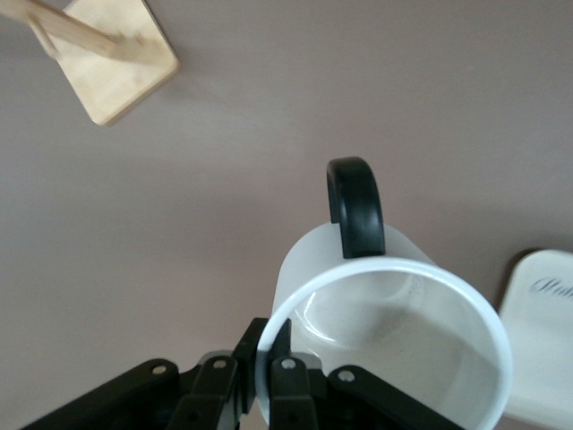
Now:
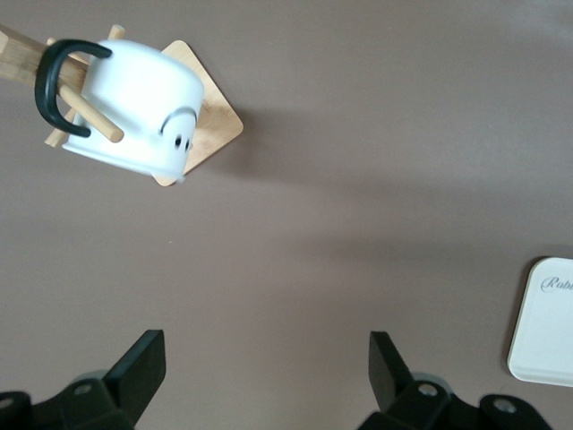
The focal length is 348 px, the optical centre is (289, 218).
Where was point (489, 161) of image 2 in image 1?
[468, 115]
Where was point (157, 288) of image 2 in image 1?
[89, 234]
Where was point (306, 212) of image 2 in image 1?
[240, 164]
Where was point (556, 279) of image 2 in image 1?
[556, 281]
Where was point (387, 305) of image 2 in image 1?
hidden
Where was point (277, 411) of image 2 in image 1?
hidden
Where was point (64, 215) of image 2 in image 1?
[11, 149]
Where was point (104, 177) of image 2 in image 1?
[46, 113]
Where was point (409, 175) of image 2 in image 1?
[362, 127]
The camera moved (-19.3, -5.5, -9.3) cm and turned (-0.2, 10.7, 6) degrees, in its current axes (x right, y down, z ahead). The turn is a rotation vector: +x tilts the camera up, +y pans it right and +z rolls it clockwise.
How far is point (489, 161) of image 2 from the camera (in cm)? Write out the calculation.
In image 1: (468, 115)
Lens distortion: small
With the camera's turn undone = (468, 115) rotated by (0.2, -10.7, -6) degrees = (382, 107)
Disparity in x = 382 - 489 = -107 px
Pixels from centre = 382 - 289 = 93 px
Depth = (focal length * move right - pixels from centre * move ahead) / disparity = (348 * (-19.3) - 93 * (-9.3)) / (-107) = (-6716.4 - (-864.9)) / (-107) = -5851.5 / (-107) = 54.7 cm
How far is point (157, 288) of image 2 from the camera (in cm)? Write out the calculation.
In image 1: (89, 234)
Lens distortion: small
With the camera's turn undone = (89, 234) rotated by (0.2, -10.7, -6) degrees = (-6, 262)
Disparity in x = -6 - 157 = -163 px
Pixels from centre = -6 - 289 = -295 px
Depth = (focal length * move right - pixels from centre * move ahead) / disparity = (348 * (-19.3) - (-295) * (-9.3)) / (-163) = (-6716.4 - 2743.5) / (-163) = -9459.9 / (-163) = 58.0 cm
